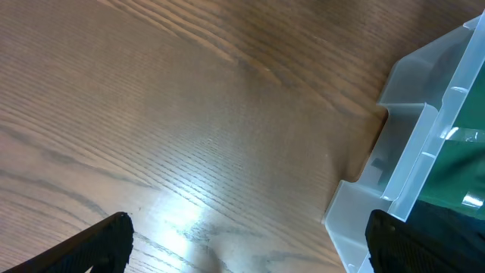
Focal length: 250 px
Before approaching the container at pixel (433, 75), the arm must first move 19.0 centimetres right and 2.0 centimetres up.
Only counting the approach direction, the container at pixel (433, 75) is forward of the fingertip plane by 17.5 centimetres.
